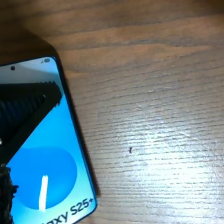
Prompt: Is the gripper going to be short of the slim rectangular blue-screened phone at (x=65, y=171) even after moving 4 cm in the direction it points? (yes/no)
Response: Yes

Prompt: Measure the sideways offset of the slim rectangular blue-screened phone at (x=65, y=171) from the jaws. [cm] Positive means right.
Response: -4.3

